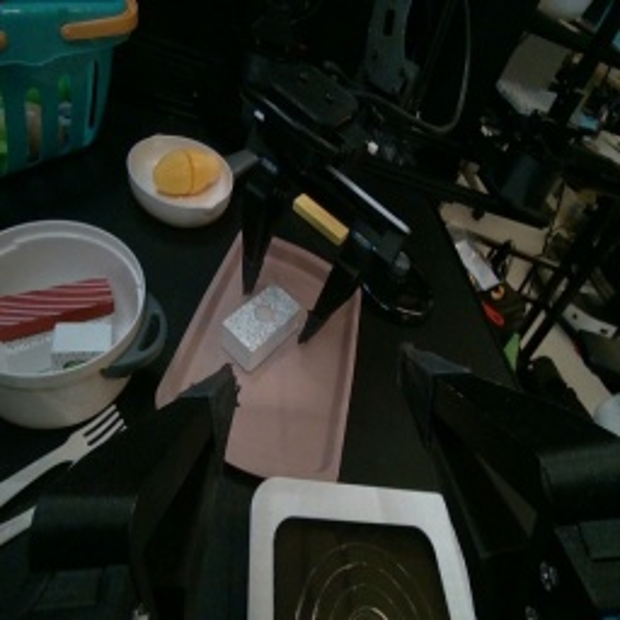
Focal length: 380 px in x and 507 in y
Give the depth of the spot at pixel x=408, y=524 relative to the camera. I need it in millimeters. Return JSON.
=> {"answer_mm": 280}
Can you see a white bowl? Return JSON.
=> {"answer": true}
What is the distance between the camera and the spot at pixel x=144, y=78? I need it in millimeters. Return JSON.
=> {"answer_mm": 600}
